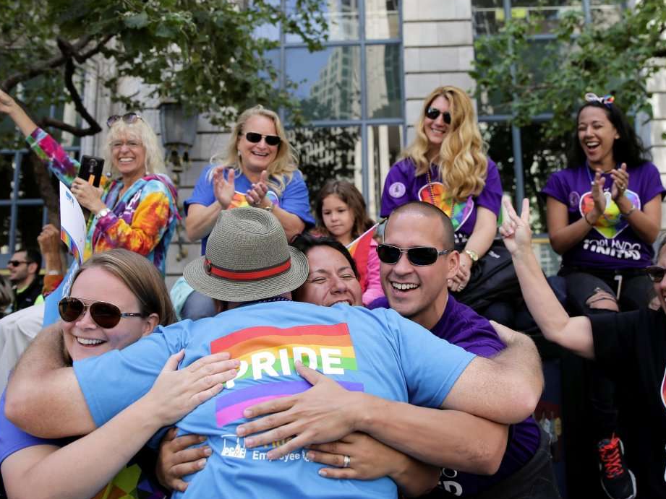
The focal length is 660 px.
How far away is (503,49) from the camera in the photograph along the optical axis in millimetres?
8213

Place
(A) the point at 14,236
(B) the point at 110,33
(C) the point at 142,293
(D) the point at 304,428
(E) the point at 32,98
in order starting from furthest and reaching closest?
(A) the point at 14,236 → (E) the point at 32,98 → (B) the point at 110,33 → (C) the point at 142,293 → (D) the point at 304,428

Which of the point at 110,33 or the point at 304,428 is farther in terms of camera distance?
the point at 110,33

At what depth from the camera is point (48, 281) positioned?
5156 millimetres

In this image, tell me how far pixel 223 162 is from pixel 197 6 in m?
3.06

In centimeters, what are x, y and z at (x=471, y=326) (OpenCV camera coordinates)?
(61, 34, 293)

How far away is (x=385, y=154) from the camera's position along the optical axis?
11514 mm

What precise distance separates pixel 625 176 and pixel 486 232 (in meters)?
0.99

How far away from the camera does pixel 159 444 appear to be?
2274 millimetres

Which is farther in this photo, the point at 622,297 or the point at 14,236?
the point at 14,236

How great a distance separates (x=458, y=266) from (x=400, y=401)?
1.37 meters

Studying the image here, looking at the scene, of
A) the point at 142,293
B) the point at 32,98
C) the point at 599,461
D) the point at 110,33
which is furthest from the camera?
the point at 32,98

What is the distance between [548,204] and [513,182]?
22.0 feet

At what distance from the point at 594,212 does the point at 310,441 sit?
309cm

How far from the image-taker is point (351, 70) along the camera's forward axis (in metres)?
11.7

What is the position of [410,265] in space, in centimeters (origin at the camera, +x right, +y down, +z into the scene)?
(37, 8, 314)

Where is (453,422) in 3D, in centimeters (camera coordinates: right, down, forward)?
(40, 58, 220)

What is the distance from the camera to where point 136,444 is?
2.11 meters

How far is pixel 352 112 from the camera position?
11.6 m

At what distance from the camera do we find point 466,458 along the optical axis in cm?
222

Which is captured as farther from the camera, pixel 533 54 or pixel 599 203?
pixel 533 54

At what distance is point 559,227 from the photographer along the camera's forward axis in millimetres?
4810

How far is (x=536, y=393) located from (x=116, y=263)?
65.5 inches
